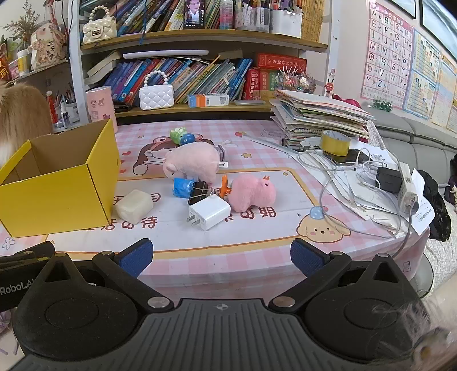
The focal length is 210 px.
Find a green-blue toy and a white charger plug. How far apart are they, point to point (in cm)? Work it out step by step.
Green-blue toy: pixel (179, 134), depth ≈ 54.4 cm
White charger plug: pixel (210, 212), depth ≈ 32.3 cm
Offset across the image ≈ 20.3 cm
Depth offset = 54.4 − 32.3 = 22.1 cm
Total distance = √(offset across the image² + depth offset²) = √(20.3² + 22.1²) = 30.0 cm
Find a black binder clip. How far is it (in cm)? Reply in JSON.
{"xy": [198, 192], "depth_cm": 36.9}
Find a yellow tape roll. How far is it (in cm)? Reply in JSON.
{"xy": [336, 142], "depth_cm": 50.1}
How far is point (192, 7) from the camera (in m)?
0.549
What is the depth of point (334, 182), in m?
0.433
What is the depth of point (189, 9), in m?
0.553
